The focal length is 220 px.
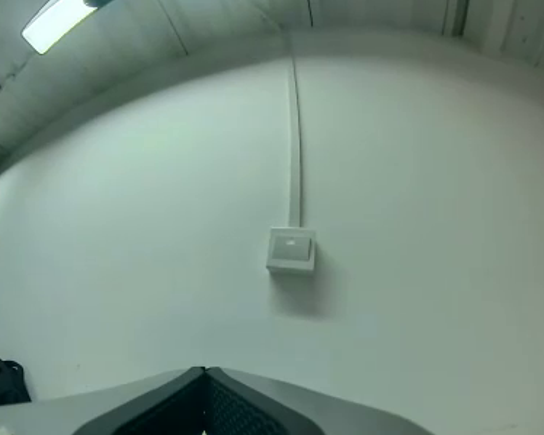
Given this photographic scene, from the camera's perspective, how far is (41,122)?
4.301ft

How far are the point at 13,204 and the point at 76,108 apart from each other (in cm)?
88.5

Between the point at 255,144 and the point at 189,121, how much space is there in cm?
30.2

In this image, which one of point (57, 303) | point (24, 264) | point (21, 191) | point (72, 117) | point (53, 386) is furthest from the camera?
point (72, 117)

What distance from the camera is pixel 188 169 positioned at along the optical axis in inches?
24.08

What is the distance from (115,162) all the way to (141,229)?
396 mm

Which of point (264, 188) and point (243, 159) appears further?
point (243, 159)

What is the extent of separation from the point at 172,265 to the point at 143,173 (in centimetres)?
36.9

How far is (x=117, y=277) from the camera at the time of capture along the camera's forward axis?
46.7 cm

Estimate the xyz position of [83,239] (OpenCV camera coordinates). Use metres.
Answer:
(-0.613, 0.048, 0.554)

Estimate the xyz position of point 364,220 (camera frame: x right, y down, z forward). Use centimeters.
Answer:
(19.1, 0.2, 46.4)

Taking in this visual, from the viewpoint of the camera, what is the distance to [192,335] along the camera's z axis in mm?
379

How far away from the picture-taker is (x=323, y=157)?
1.833 feet

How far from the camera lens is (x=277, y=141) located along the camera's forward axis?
60.8 cm

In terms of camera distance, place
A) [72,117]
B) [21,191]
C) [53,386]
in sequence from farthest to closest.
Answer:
1. [72,117]
2. [21,191]
3. [53,386]

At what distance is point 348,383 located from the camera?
12.42 inches

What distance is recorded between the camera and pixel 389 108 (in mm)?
629

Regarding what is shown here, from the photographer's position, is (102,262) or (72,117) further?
(72,117)

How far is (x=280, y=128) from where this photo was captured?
633 mm

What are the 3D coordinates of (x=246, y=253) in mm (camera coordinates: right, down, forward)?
(-52, 75, 457)

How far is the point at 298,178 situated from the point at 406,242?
265 millimetres

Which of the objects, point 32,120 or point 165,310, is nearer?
point 165,310

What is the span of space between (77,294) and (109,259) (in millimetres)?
160
